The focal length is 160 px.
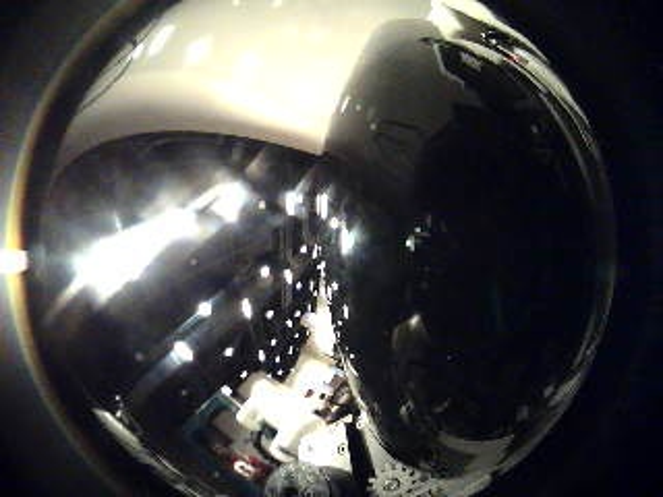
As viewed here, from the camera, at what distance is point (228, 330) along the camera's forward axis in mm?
3225

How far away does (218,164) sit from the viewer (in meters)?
2.518

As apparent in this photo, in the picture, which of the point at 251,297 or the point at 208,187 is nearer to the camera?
the point at 208,187

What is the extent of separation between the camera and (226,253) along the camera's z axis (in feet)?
9.866

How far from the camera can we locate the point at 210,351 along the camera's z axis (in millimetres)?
2731

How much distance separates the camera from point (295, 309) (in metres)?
5.586

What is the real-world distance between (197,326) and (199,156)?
139.17 inches

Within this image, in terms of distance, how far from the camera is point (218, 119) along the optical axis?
69.41 inches

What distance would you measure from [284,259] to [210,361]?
140.62 inches

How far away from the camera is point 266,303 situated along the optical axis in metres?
4.234

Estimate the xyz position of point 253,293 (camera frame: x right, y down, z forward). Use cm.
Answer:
(-200.1, 129.7, 378.8)

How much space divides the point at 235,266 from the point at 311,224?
294.7 centimetres

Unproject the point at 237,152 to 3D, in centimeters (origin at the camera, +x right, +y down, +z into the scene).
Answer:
(-200.4, -199.7, 277.6)

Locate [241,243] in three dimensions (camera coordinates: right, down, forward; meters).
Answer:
(-2.004, -0.016, 3.273)

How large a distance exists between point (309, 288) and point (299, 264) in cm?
148.1

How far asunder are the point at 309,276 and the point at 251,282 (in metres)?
2.666

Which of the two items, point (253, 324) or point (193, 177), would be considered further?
point (253, 324)

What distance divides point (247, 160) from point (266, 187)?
785mm

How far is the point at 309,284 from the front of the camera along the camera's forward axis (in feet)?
20.279

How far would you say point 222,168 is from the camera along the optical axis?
8.564 ft

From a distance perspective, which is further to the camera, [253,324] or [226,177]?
[253,324]
